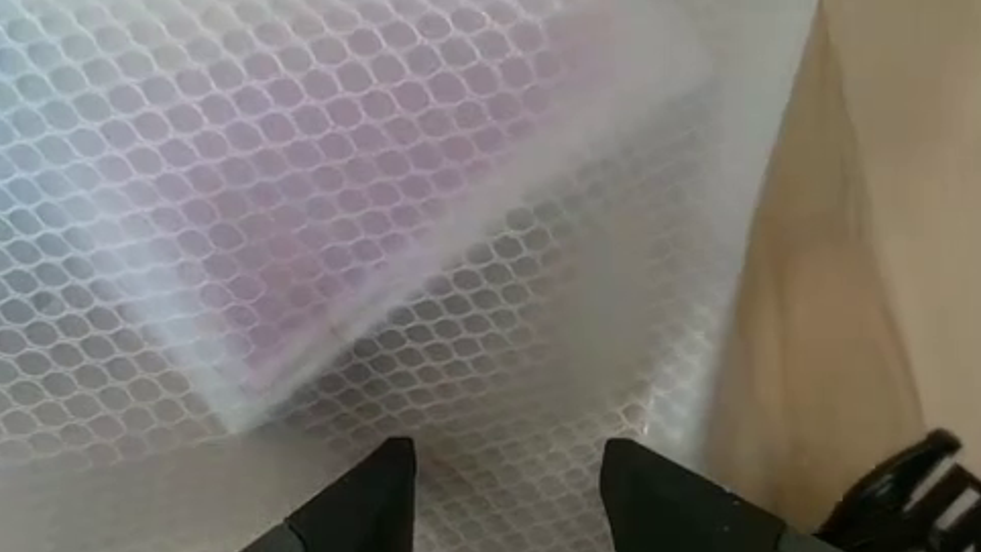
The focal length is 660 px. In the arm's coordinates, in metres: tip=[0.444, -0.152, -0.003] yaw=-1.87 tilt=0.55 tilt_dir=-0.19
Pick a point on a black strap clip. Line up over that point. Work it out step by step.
Black strap clip: pixel (941, 520)
Where the gripper would land: (517, 467)
Gap right in the picture ≈ 0.068 m
Gap up in the picture ≈ -0.009 m
Picture right, in the arm's axes = (cos(yaw), sin(yaw)) = (cos(-1.87), sin(-1.87)) = (-0.295, -0.956)
Picture up, in the arm's axes = (-sin(yaw), cos(yaw)) = (0.956, -0.295)
Move = gap right × picture right + gap up × picture up = 0.068 × (-0.295, -0.956) + (-0.009) × (0.956, -0.295) = (-0.029, -0.062) m
Target = tip + move = (0.444, -0.152) + (-0.029, -0.062) = (0.415, -0.214) m
Length of the move = √((-0.029)² + (-0.062)²) = 0.068 m
Lined up already (within 0.02 m)? 0.068 ≥ 0.02, so no
